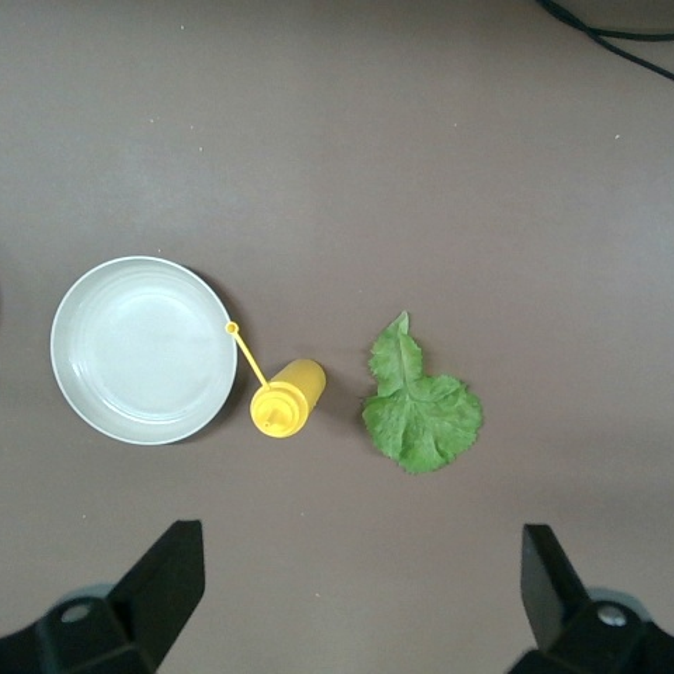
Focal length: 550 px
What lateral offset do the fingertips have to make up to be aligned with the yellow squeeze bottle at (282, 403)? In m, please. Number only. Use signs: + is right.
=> -0.082
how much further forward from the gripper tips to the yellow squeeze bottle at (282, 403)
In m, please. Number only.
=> 0.265
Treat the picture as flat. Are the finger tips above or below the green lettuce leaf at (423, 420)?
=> below
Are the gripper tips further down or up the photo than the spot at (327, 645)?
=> up
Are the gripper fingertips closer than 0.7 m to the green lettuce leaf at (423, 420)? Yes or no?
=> yes
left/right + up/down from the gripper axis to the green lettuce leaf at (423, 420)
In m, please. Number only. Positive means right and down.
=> 0.035, 0.072
